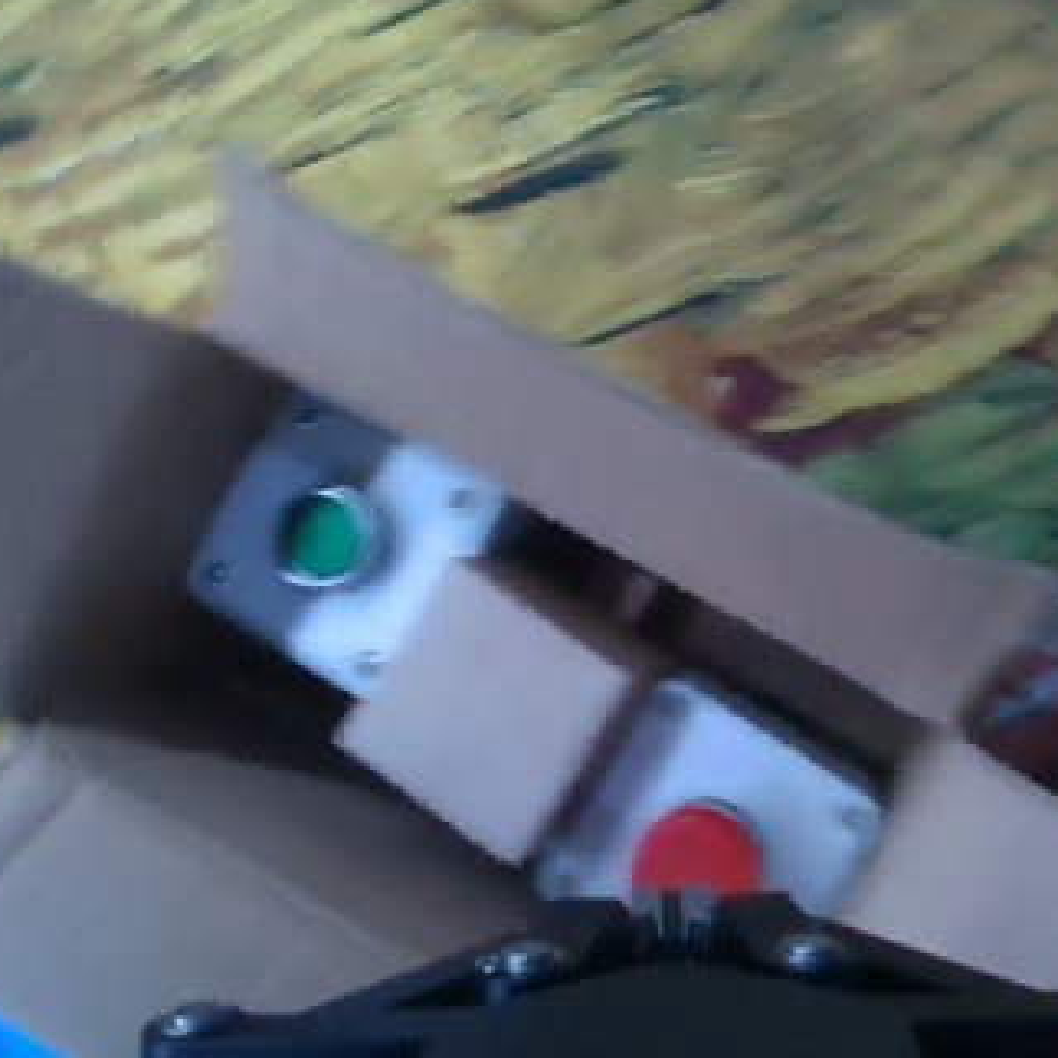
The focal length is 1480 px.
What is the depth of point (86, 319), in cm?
35.1
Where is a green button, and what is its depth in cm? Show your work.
Pixel: (332, 535)
Edges: (280, 537), (375, 537)
Size in pixels = 375 - 280 = 95 px
True size ~ 2.7 cm
Depth = focal length * true size / size in pixels = 1480 * 2.7 / 95 = 42.1 cm
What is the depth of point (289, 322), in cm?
34.4
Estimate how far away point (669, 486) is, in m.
0.32
